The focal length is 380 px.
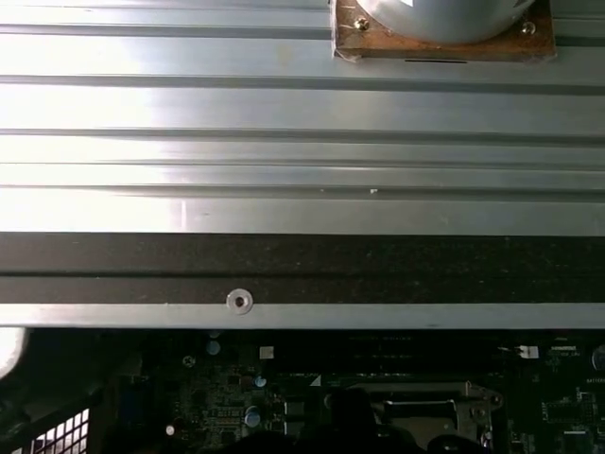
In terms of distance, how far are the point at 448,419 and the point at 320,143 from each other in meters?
0.19

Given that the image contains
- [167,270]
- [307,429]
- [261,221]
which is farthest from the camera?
[261,221]

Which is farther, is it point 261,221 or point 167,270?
point 261,221

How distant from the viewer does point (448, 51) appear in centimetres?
26.3

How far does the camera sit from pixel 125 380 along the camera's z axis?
0.20 m

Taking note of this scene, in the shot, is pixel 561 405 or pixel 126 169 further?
pixel 126 169

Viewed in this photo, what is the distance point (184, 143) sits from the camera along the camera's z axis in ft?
0.84

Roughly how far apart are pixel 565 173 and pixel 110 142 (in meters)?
0.32

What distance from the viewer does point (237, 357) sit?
0.700ft

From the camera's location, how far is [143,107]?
0.849 feet

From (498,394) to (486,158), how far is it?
0.505 ft

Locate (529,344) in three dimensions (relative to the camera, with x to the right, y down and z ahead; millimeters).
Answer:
(124, 62, 203)

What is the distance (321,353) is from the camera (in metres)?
0.21

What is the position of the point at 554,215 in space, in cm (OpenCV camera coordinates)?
(17.4, -1.1, 25.6)

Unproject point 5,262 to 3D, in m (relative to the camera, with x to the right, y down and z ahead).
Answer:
(-0.058, 0.006, 0.072)

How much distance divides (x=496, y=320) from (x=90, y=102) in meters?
0.28

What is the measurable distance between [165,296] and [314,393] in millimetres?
163

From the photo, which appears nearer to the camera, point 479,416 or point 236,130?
point 479,416

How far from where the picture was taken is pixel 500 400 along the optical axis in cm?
21.2

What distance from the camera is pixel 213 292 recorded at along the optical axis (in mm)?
73

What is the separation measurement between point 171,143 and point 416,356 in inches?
8.20

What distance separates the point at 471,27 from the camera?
252mm

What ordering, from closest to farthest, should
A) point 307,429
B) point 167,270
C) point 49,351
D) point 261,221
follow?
point 167,270 → point 49,351 → point 307,429 → point 261,221
